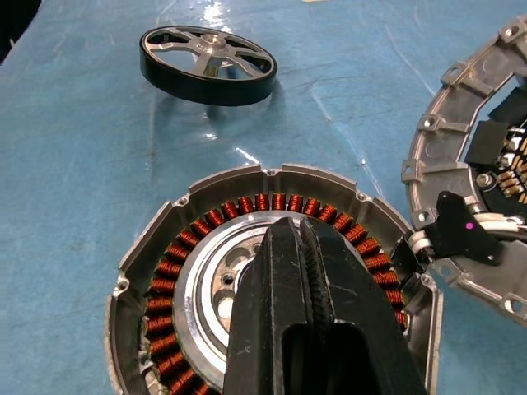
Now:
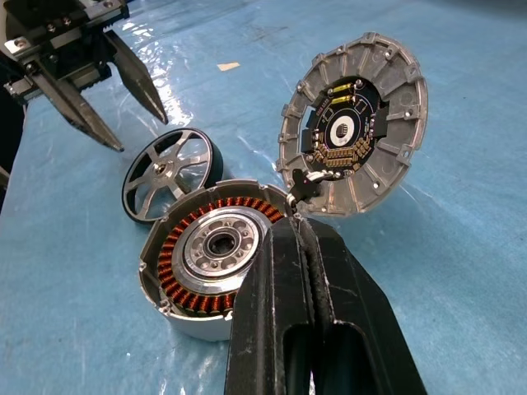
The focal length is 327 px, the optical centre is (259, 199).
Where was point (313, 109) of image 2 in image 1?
[520, 87]
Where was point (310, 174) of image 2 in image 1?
[481, 213]
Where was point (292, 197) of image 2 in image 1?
[425, 242]
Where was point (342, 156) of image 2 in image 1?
out of view
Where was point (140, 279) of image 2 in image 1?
[110, 314]
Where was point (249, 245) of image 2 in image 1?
hidden
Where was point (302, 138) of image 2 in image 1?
[475, 137]
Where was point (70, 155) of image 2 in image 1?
[77, 55]
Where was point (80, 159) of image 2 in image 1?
[88, 64]
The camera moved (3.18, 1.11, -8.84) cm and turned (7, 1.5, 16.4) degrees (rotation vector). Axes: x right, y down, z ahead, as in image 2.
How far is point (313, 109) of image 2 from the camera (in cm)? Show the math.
In image 1: (520, 87)
Lens distortion: small
With the camera's turn undone = (520, 87) rotated by (-7, -1.5, -16.4) degrees = (461, 69)
Parallax in x = 461 - 313 = 148 px
Pixels from centre = 461 - 259 = 202 px
Depth = (focal length * move right - pixels from centre * move ahead) / parallax = (327 * 3.18 - 202 * (-8.84)) / 148 = (1039.86 - (-1785.68)) / 148 = 2825.54 / 148 = 19.1 cm
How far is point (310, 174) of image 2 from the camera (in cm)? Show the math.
In image 1: (481, 213)
Lens distortion: small
With the camera's turn undone = (481, 213) rotated by (-7, -1.5, -16.4) degrees = (470, 191)
Parallax in x = 470 - 310 = 160 px
Pixels from centre = 470 - 259 = 211 px
Depth = (focal length * move right - pixels from centre * move ahead) / parallax = (327 * 3.18 - 211 * (-8.84)) / 160 = (1039.86 - (-1865.24)) / 160 = 2905.1 / 160 = 18.2 cm
